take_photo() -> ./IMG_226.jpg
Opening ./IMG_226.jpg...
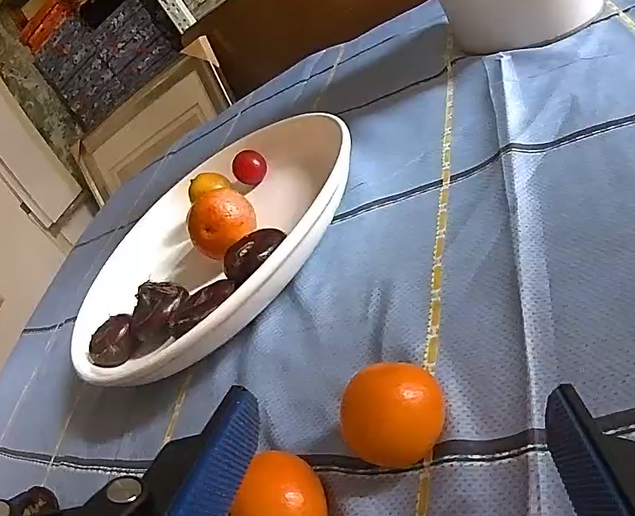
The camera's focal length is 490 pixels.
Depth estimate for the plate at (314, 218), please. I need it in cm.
25.2cm.
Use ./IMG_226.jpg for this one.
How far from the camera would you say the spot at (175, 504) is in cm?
7.7cm.
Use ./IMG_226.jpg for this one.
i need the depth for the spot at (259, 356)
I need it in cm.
25.4cm.
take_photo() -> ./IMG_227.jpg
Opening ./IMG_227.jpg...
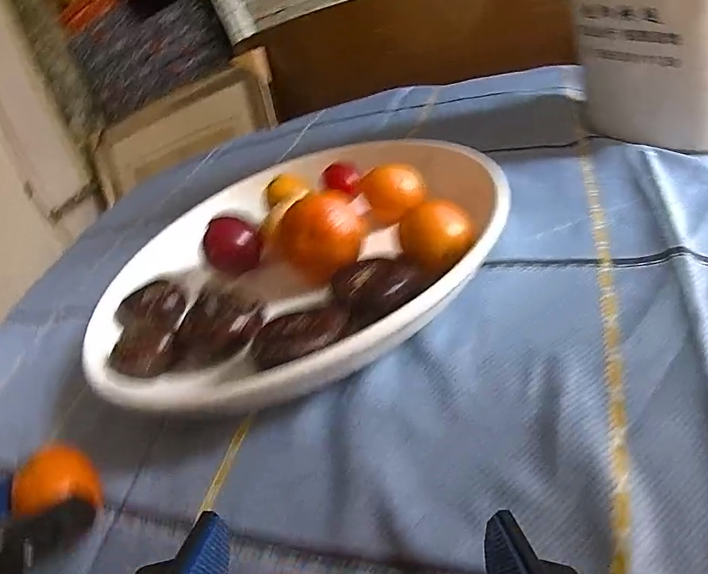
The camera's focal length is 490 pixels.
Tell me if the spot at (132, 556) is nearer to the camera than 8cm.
No.
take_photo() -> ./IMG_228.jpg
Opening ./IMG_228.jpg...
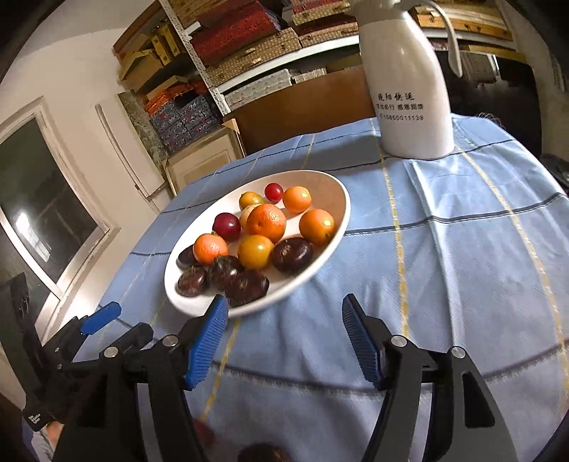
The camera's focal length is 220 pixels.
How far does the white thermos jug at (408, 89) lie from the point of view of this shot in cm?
22.0cm.
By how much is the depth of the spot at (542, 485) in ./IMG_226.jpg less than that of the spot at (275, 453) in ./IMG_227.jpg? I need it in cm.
6.5cm.
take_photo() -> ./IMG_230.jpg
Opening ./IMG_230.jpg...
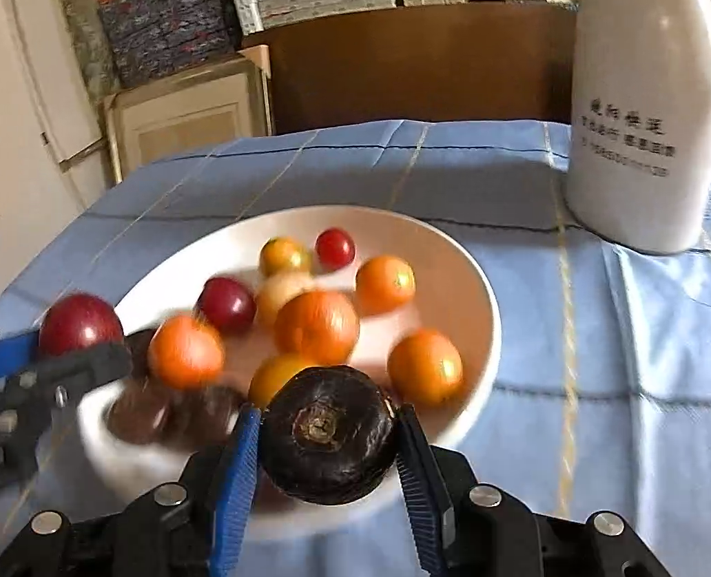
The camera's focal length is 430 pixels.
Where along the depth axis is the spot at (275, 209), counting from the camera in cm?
43.5cm.
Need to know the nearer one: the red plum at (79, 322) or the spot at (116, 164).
The red plum at (79, 322).
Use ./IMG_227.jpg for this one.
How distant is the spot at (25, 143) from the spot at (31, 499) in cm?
148.6cm.
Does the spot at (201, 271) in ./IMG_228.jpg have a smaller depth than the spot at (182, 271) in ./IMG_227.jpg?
Yes.
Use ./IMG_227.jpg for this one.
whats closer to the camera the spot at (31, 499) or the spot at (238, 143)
The spot at (31, 499).
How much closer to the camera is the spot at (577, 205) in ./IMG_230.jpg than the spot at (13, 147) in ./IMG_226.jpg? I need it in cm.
104.0cm.
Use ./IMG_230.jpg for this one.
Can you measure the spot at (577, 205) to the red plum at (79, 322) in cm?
37.0cm.
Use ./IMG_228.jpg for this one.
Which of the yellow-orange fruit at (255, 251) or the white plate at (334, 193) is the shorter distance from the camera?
The yellow-orange fruit.
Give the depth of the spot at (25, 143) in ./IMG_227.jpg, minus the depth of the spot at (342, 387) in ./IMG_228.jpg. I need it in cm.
109.3cm.
